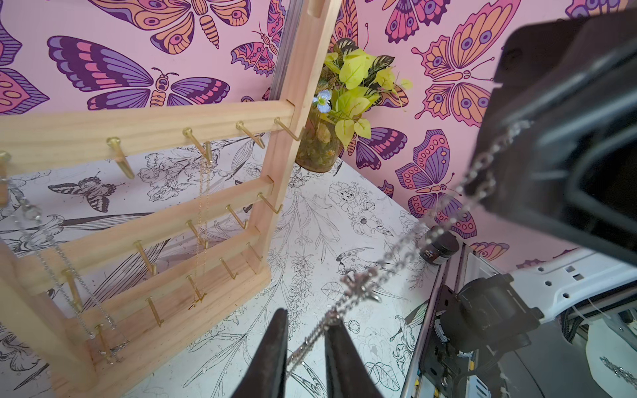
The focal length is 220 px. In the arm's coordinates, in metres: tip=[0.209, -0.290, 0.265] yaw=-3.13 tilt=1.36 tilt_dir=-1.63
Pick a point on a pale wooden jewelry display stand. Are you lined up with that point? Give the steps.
Pale wooden jewelry display stand: pixel (138, 127)
Where the gripper would land if it went straight down: below the picture
Offset right in the picture ≈ -0.109 m
Offset up in the picture ≈ 0.084 m
Picture right, in the arm's axes = (cos(yaw), sin(yaw)) = (cos(-3.13), sin(-3.13)) = (-1.000, -0.012)
Picture up, in the arm's axes = (-sin(yaw), cos(yaw)) = (0.012, -1.000)
Move = offset right × picture right + offset up × picture up = -0.109 × (-1.000, -0.012) + 0.084 × (0.012, -1.000) = (0.110, -0.083) m
Target = tip + move = (0.209, -0.290) + (0.110, -0.083) = (0.319, -0.373) m
Length of the move = √(0.110² + (-0.083)²) = 0.138 m
Lined up (within 0.02 m)? 0.138 ≥ 0.02, so no
